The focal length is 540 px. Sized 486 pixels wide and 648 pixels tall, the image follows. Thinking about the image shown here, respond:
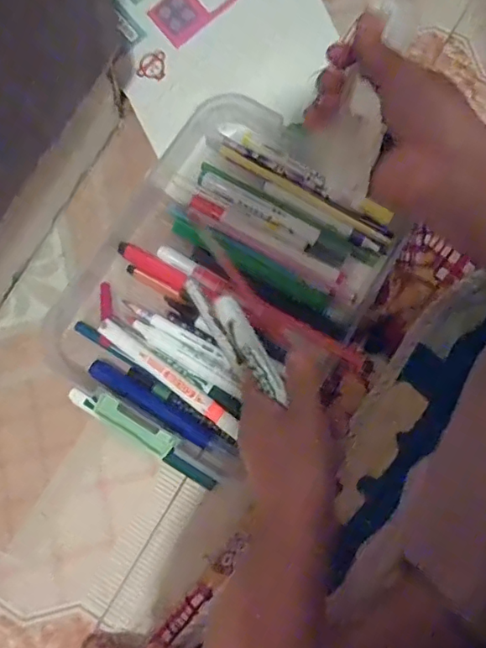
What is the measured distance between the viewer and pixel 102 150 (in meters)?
0.500

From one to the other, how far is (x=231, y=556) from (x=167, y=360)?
0.158 meters

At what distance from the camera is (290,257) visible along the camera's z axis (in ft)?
1.520

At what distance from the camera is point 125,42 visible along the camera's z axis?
50.4 centimetres

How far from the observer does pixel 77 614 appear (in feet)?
1.388

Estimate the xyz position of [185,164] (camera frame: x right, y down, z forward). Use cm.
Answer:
(-5.3, -14.6, 49.1)

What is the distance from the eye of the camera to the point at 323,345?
0.417 metres

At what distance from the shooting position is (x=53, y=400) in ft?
1.493

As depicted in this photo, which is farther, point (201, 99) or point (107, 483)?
point (201, 99)

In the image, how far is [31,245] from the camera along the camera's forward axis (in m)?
0.476

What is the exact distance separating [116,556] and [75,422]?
112 mm

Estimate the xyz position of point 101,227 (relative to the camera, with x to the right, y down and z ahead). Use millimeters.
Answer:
(-128, -87, 485)

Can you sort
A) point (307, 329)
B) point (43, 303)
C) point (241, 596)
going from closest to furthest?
point (241, 596) → point (307, 329) → point (43, 303)

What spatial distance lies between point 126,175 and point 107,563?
33.5 centimetres

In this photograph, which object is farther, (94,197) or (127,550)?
(94,197)

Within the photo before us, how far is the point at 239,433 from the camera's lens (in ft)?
1.407

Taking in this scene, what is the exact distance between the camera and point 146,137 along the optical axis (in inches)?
19.82

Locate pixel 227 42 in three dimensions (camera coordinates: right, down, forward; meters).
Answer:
(-0.015, -0.271, 0.517)

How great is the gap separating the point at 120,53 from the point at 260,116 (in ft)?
0.491

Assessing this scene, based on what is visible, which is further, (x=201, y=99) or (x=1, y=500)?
(x=201, y=99)

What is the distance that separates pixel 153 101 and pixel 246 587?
1.388 feet

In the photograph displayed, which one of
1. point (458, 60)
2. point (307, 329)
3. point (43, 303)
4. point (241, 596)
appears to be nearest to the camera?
point (241, 596)

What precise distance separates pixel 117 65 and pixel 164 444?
351mm
